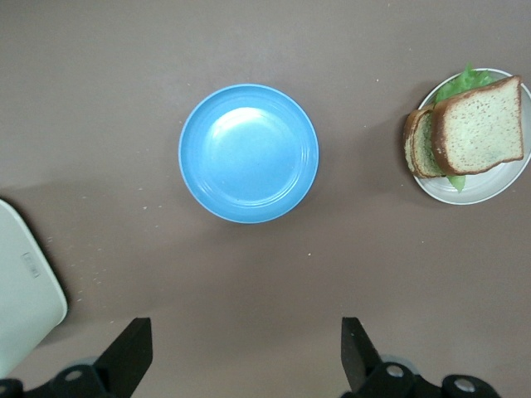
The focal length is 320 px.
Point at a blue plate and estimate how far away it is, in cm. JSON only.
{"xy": [248, 153], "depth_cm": 47.5}
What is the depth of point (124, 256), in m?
0.514
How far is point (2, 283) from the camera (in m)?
0.410
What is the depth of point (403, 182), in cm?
50.8
